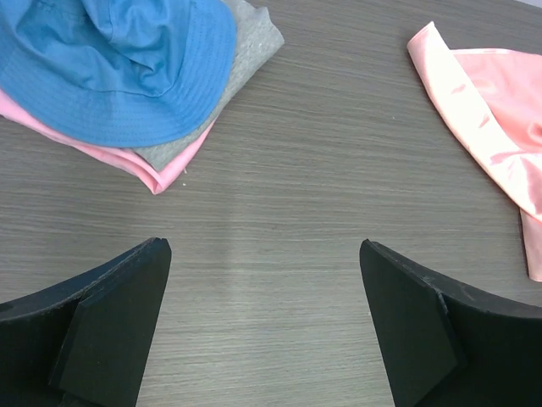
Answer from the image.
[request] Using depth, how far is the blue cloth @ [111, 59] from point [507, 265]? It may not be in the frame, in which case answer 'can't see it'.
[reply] Close to 562 mm.
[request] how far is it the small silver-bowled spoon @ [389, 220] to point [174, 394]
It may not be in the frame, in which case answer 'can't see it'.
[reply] can't see it
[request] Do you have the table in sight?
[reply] Yes
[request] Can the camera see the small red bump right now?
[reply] No
